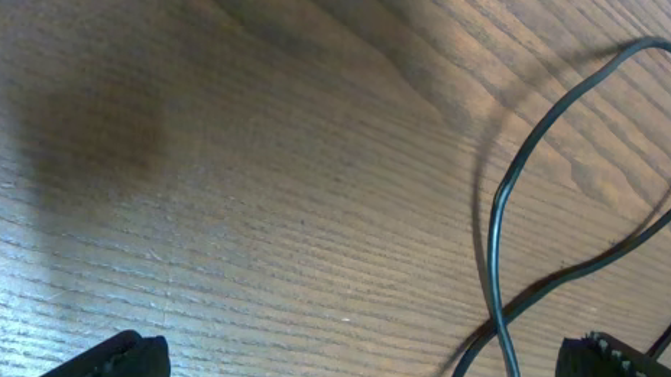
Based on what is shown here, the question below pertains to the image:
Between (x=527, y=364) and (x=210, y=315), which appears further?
(x=527, y=364)

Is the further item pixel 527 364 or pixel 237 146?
pixel 527 364

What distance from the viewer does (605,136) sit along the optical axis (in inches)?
8.92

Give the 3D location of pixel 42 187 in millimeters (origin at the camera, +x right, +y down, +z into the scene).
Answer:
(-80, 0, 133)

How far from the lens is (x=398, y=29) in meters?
0.17

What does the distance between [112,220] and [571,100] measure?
0.20 meters

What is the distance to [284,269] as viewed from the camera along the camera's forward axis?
0.17 metres

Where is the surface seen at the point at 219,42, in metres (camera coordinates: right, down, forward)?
(-0.036, -0.045, 0.148)

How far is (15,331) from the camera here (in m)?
0.13

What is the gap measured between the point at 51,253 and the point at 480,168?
15.6 centimetres

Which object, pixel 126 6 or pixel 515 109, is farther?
pixel 515 109

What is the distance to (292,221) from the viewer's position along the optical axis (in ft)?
0.54

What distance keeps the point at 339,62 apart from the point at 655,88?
186 mm

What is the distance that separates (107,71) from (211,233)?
0.06m

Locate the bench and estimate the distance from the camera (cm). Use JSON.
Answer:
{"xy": [191, 149], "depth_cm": 14.8}

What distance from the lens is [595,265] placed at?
0.23 meters

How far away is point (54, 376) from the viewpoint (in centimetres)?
7.5

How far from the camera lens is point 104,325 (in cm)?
14.3

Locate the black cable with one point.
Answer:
[495, 260]
